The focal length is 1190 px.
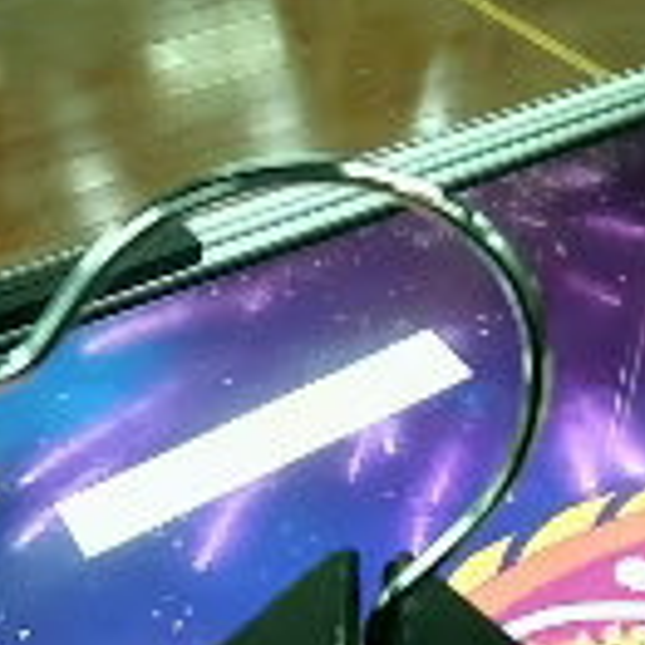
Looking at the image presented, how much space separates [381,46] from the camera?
268.1 centimetres

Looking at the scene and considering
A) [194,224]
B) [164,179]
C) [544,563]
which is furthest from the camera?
[164,179]

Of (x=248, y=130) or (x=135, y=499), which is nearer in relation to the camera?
(x=135, y=499)

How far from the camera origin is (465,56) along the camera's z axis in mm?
2630

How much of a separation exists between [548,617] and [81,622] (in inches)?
9.82

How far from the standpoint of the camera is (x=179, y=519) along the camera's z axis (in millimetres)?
680

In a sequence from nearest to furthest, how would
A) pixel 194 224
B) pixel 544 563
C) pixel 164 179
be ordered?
1. pixel 544 563
2. pixel 194 224
3. pixel 164 179

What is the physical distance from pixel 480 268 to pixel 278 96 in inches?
66.91

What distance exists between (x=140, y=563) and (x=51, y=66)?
214.3cm

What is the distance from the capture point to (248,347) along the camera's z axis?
804 mm

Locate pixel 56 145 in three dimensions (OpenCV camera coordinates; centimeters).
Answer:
(-52.5, -34.9, 235.8)

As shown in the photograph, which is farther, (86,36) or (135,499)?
(86,36)

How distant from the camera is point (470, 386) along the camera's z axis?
0.765m

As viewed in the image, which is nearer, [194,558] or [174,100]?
[194,558]

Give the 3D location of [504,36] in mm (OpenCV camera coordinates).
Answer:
(410, -642, 2708)

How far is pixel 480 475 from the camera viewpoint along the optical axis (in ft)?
2.298

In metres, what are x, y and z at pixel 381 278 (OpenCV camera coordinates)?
(0.043, -0.032, 0.863)

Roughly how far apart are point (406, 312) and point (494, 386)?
9.7 cm

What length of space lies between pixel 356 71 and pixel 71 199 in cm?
73.2

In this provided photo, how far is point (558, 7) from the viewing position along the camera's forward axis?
9.262 ft

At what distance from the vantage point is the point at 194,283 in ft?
2.853

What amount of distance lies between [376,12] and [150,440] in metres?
2.249

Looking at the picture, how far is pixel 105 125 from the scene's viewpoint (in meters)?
2.413
